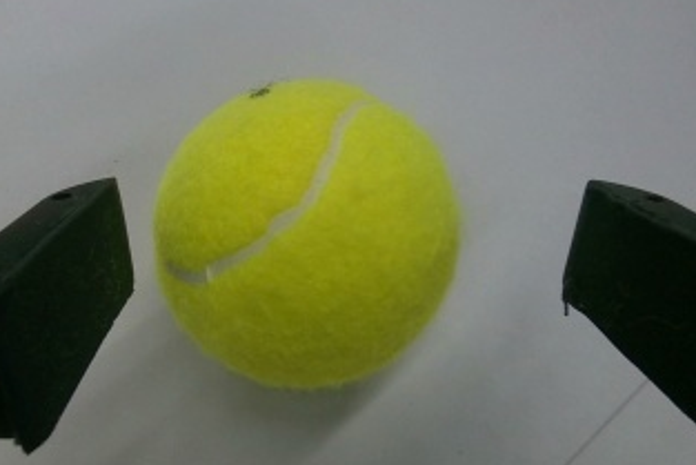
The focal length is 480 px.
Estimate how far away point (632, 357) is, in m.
0.08
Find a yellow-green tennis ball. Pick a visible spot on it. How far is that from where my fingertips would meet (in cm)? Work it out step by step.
Where the fingertips would meet: at (339, 221), depth ≈ 10.8 cm
Yellow-green tennis ball: at (305, 214), depth ≈ 7.7 cm
Forward = object depth - fingertip depth = 7.7 - 10.8 = -3.1 cm
Right of the fingertips ≈ -0.7 cm
Down from the fingertips ≈ 0.0 cm
Total distance = sqrt(forward^2 + right^2 + down^2) = sqrt((-3.1)^2 + (-0.7)^2 + 0.0^2) = 3.2 cm
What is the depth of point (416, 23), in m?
0.17
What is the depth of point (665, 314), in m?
0.07
